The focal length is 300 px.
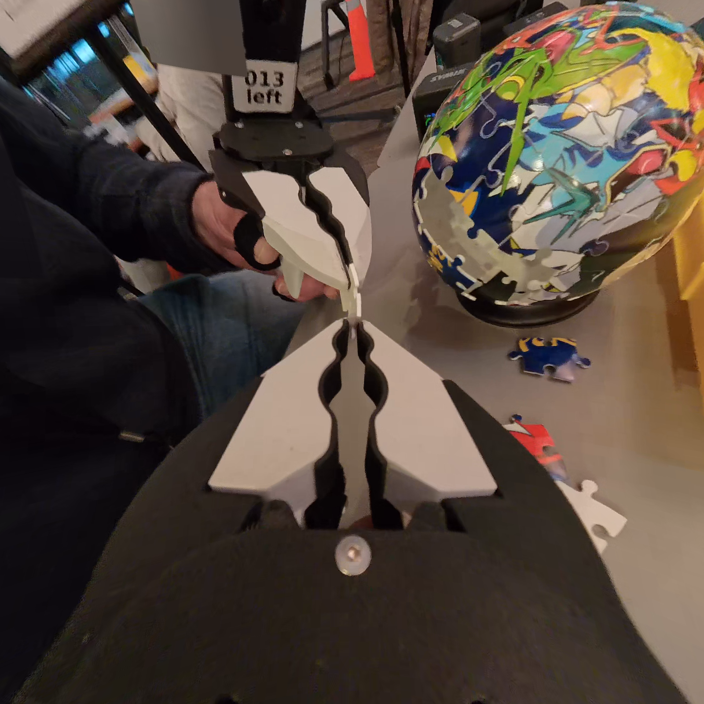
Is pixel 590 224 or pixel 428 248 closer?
pixel 590 224

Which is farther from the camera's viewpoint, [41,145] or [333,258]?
[41,145]

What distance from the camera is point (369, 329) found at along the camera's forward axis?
4.76 inches

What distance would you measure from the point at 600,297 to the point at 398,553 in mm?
213

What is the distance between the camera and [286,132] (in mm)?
197

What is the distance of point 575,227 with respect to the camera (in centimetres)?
11.2

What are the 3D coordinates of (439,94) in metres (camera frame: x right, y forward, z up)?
(0.097, 0.325, 0.283)

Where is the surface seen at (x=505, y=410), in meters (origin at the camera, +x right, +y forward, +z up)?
(0.089, 0.173, -0.034)

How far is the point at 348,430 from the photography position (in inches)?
8.01

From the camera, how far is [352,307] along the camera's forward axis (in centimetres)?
14.5

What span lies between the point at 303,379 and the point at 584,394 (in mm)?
158

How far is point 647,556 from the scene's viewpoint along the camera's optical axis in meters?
0.122

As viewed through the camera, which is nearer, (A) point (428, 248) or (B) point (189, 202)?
(A) point (428, 248)

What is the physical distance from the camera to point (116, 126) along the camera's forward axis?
159.8cm

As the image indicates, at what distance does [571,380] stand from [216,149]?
0.864ft

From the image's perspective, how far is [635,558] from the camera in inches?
4.85

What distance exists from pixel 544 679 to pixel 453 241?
145 millimetres
